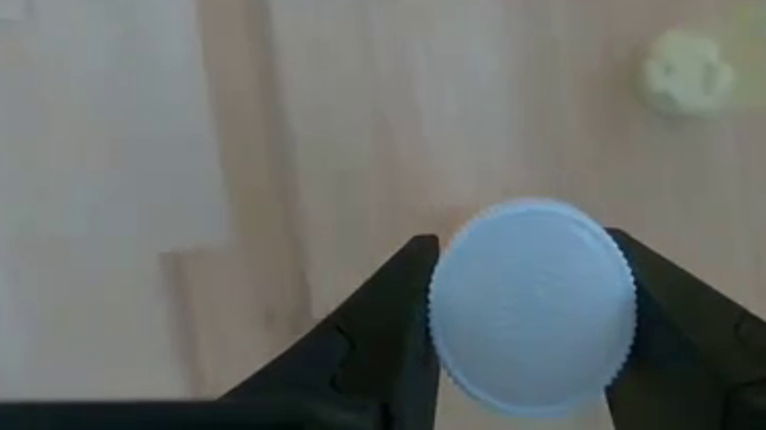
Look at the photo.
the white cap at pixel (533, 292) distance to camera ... 0.09m
